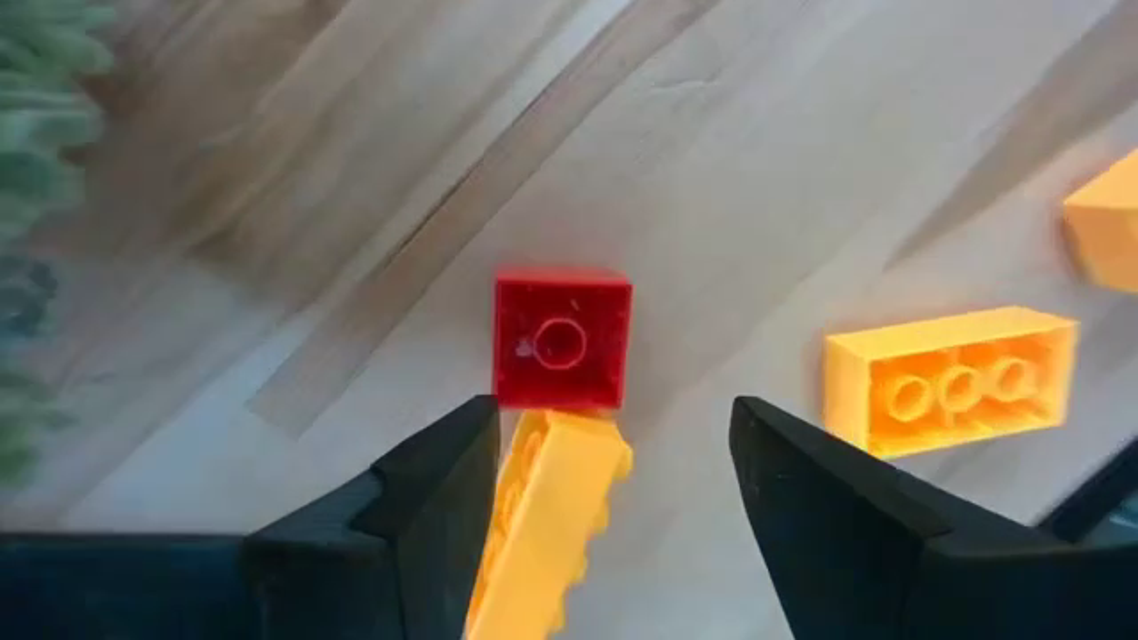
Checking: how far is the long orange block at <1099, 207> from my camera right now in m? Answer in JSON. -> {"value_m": 0.159}
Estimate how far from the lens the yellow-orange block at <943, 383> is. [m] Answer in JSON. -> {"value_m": 0.157}
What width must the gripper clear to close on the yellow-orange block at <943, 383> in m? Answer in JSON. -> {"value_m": 0.036}
